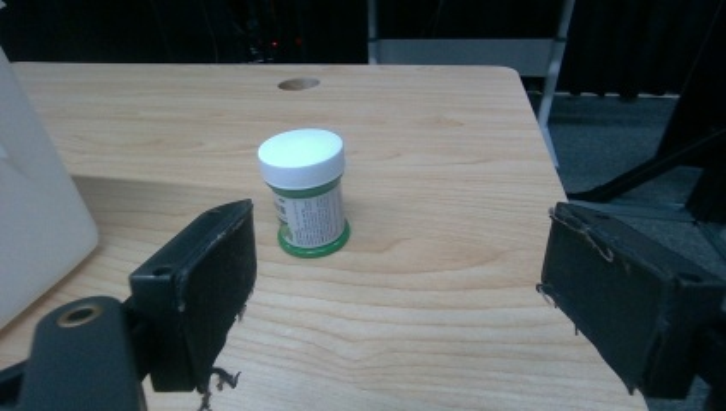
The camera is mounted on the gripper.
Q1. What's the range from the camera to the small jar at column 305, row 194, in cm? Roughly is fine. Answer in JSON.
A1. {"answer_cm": 17}

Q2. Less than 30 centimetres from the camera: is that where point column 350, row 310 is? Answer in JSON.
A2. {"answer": true}

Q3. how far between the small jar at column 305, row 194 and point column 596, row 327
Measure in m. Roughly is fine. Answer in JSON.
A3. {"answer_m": 0.12}

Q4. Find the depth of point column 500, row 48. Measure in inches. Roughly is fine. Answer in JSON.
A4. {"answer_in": 55}

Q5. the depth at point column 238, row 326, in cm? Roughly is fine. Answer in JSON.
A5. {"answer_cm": 16}

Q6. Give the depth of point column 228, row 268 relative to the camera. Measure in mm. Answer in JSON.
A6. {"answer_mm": 81}

